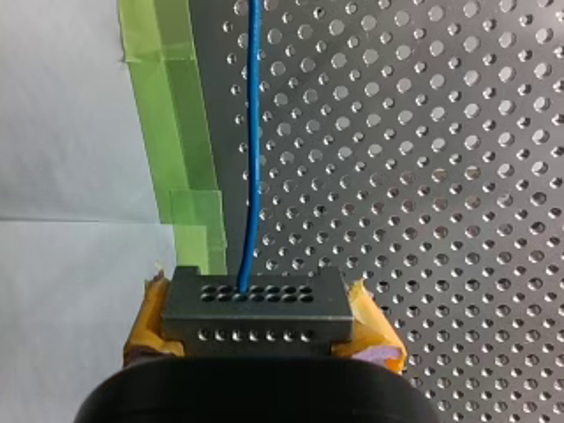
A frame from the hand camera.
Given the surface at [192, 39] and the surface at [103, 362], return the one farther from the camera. surface at [103, 362]
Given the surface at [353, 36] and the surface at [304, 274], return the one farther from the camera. surface at [304, 274]
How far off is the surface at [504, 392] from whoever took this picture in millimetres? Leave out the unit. 401
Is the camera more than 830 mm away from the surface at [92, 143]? No.
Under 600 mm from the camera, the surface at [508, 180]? Yes.
